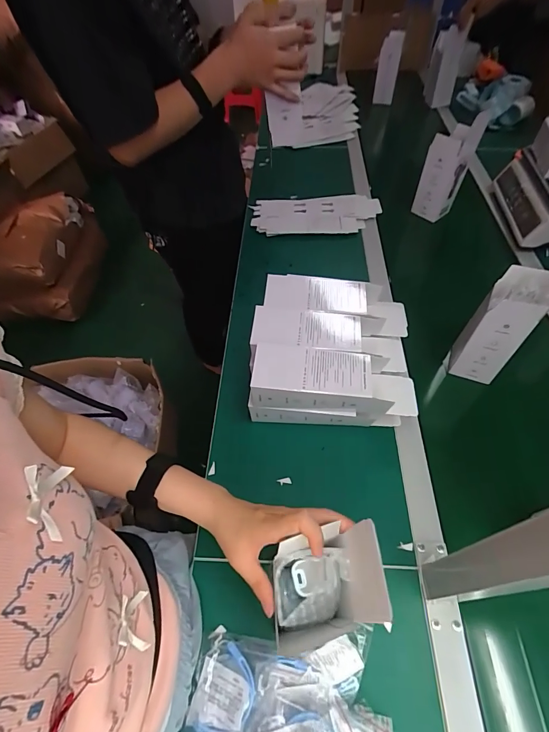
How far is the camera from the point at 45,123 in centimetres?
200.2

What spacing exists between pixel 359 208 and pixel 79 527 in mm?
923

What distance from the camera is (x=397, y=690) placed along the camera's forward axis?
0.415m

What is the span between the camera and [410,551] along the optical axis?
49.3cm

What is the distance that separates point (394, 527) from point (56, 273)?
6.147ft

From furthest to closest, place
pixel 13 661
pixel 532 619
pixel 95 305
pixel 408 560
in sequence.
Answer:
pixel 95 305
pixel 532 619
pixel 408 560
pixel 13 661

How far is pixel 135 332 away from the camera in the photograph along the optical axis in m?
1.872

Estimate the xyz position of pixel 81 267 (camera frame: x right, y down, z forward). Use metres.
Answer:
(-0.947, -0.483, 1.796)

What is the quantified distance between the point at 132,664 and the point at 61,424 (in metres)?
0.226

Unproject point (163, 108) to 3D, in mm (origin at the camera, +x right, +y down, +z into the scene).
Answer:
(-215, -501, 713)

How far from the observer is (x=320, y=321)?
55.2cm

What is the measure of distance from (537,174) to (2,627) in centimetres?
114.5

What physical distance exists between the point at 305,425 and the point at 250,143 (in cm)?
241.3

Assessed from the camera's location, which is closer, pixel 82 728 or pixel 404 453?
pixel 82 728

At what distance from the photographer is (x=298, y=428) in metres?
0.603

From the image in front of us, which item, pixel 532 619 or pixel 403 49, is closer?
pixel 532 619

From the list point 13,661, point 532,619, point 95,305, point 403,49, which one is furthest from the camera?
point 95,305

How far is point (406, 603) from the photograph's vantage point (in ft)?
1.520

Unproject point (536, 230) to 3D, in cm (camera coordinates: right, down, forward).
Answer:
(56.2, -29.2, 78.6)

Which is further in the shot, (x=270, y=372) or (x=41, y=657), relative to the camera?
(x=270, y=372)

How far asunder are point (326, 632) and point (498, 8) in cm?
169.9

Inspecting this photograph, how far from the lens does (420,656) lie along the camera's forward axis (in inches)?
17.11

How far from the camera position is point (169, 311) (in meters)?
1.859
